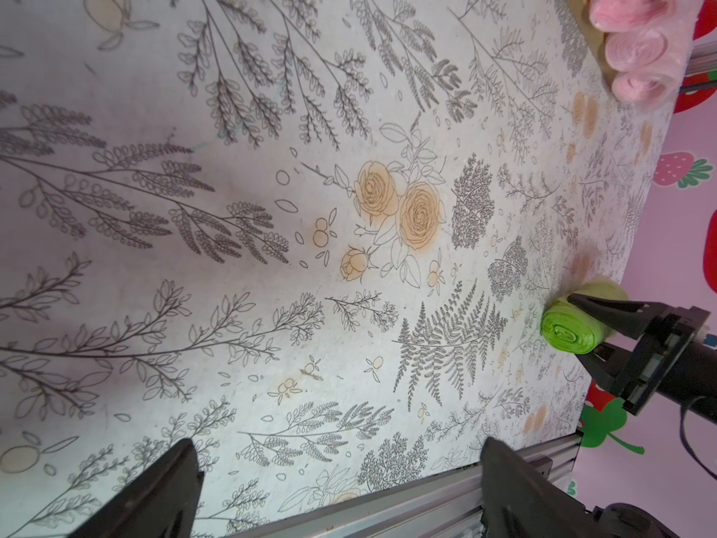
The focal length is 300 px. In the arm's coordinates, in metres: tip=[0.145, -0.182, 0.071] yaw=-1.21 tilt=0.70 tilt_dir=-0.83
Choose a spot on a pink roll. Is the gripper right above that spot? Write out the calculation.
Pink roll: at (635, 47)
Going straight down, the gripper lands at: (264, 368)
Error right in the image ≈ 0.349 m
Error up in the image ≈ 0.197 m
Image right, in the arm's axes = (cos(yaw), sin(yaw)) = (cos(-1.21), sin(-1.21)) = (0.353, -0.936)
Image up, in the arm's axes = (-sin(yaw), cos(yaw)) = (0.936, 0.353)
Move = error right × image right + error up × image up = 0.349 × (0.353, -0.936) + 0.197 × (0.936, 0.353) = (0.308, -0.257) m
Target = tip + move = (0.145, -0.182) + (0.308, -0.257) = (0.453, -0.439) m
Distance to move = √(0.308² + (-0.257)²) = 0.401 m
Lined up (within 0.02 m)? 0.401 ≥ 0.02, so no
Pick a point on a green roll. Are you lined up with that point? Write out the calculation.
Green roll: at (572, 331)
Going straight down, the gripper lands at: (264, 368)
Error right in the image ≈ 0.336 m
Error up in the image ≈ -0.058 m (measured in the arm's xy plane; from this camera angle, the point appears above the landing spot)
Image right, in the arm's axes = (cos(yaw), sin(yaw)) = (cos(-1.21), sin(-1.21)) = (0.353, -0.936)
Image up, in the arm's axes = (-sin(yaw), cos(yaw)) = (0.936, 0.353)
Move = error right × image right + error up × image up = 0.336 × (0.353, -0.936) + (-0.058) × (0.936, 0.353) = (0.064, -0.335) m
Target = tip + move = (0.145, -0.182) + (0.064, -0.335) = (0.209, -0.517) m
Distance to move = √(0.064² + (-0.335)²) = 0.341 m
Lined up (within 0.02 m)? 0.341 ≥ 0.02, so no
